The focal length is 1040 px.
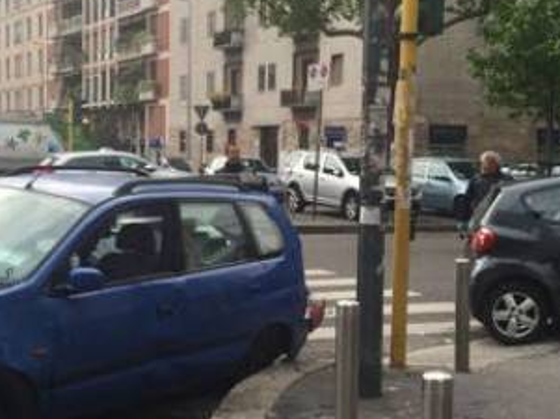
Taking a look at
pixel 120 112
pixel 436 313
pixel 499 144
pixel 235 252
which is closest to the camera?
pixel 235 252

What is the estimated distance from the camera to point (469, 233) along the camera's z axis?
30.9ft

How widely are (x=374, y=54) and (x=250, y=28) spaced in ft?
148

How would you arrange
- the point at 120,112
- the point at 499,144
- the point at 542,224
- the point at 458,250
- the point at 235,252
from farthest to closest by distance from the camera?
the point at 120,112
the point at 499,144
the point at 458,250
the point at 542,224
the point at 235,252

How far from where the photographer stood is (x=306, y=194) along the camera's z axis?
27.0 meters

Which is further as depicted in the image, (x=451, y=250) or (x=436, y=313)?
(x=451, y=250)

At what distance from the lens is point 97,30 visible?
241 ft

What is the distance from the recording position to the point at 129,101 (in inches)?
2578

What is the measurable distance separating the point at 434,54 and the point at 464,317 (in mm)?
34319

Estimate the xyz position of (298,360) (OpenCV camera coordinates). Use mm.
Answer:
(135, 1098, 7576)

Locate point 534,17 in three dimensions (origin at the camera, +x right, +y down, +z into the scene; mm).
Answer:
(7046, -5294, 28958)

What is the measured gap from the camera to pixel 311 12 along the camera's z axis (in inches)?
1108

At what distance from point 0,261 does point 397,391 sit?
2623 millimetres

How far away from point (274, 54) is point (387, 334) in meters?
40.0

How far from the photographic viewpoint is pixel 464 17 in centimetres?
2797

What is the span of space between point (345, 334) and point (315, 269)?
32.4ft

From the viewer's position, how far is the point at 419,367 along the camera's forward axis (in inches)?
296

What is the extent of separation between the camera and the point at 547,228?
893 cm

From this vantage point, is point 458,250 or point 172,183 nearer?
point 172,183

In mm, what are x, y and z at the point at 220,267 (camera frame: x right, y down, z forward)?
(-374, 363, 6553)

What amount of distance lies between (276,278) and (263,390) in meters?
0.80

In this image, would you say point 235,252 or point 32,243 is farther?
point 235,252

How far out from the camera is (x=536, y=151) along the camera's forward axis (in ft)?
143
